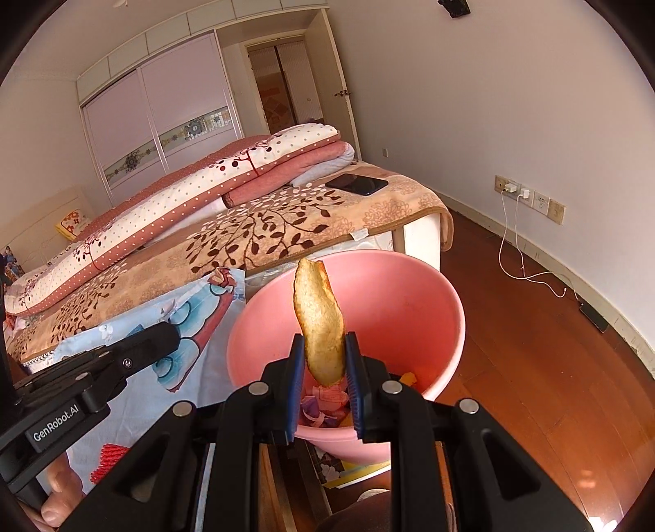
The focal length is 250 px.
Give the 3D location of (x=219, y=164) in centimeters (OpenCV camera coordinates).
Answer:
(-27.4, -29.5, 56.5)

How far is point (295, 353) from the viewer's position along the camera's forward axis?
0.333ft

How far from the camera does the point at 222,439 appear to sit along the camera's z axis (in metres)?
0.05

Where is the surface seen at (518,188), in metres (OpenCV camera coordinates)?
(0.873, -0.407, 0.839)

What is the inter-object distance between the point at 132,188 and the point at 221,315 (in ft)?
9.81

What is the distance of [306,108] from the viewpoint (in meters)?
2.91

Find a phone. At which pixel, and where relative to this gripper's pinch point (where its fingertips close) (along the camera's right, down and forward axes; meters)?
(356, 183), offset (0.070, -0.249, 0.408)

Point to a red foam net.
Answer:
(109, 460)

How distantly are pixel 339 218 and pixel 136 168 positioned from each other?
2760mm

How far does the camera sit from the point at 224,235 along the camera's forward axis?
0.50 meters

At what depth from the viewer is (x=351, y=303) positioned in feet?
1.05

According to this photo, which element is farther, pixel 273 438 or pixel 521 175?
pixel 521 175

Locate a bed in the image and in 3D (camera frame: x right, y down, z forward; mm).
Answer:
(287, 217), at (-77, -122, 495)

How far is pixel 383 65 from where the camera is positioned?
1.34 metres

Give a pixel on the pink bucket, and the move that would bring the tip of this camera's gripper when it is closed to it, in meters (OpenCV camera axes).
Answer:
(409, 295), offset (0.096, -0.017, 0.149)

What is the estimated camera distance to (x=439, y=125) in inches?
47.31

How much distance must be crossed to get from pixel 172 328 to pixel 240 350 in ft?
0.37

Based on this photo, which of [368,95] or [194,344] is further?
[368,95]

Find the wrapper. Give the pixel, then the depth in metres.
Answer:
[222,277], 0.153 metres

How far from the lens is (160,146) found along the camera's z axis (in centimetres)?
192.7

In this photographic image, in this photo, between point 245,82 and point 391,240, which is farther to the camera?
point 245,82

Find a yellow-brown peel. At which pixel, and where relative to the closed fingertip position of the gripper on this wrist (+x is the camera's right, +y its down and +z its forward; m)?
[317, 317], offset (-0.005, -0.017, -0.006)

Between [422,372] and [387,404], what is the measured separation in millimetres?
257
